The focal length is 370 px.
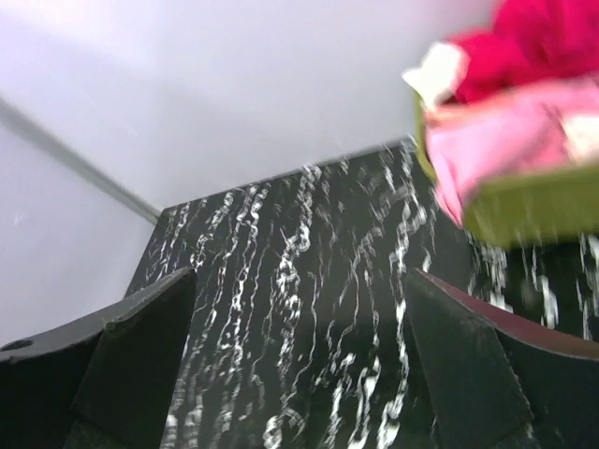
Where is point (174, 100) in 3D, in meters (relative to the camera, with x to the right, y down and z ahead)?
(-0.248, -0.247, 0.702)

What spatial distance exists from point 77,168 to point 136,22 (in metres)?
0.478

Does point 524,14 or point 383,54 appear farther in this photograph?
point 383,54

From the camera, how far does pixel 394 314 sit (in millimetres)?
514

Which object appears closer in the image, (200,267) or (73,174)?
(200,267)

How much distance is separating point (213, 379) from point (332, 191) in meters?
0.403

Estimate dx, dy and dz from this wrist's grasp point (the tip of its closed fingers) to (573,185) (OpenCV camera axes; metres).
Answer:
(0.257, -0.060, 0.194)

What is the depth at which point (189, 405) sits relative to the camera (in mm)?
617

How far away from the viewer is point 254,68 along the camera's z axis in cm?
61.6

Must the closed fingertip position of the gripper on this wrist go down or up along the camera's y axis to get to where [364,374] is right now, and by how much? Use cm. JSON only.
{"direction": "down", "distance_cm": 17.7}

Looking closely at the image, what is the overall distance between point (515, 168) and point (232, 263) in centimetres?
55.8

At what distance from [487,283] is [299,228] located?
0.351 meters

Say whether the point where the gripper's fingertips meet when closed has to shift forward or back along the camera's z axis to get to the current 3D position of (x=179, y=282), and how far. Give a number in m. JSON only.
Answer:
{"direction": "back", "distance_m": 0.026}

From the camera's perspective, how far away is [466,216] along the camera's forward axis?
0.440 metres

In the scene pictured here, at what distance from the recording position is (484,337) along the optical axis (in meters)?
0.079

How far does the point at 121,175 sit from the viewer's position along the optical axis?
948 millimetres

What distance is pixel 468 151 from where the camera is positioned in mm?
355

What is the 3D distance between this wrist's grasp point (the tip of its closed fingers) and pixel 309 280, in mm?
485

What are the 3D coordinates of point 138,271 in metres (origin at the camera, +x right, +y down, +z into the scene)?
(-0.425, 0.112, 0.943)

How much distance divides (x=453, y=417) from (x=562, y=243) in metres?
0.457

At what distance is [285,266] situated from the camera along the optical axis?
0.676m

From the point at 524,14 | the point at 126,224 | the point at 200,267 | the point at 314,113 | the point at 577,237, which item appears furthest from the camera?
the point at 126,224

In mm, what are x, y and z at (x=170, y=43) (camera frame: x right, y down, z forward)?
(-218, -305, 598)

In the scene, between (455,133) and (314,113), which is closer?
(455,133)

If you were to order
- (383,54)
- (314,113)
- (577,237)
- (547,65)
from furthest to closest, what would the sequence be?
(314,113), (383,54), (577,237), (547,65)

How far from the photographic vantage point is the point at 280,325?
608mm

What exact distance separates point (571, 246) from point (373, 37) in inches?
15.34
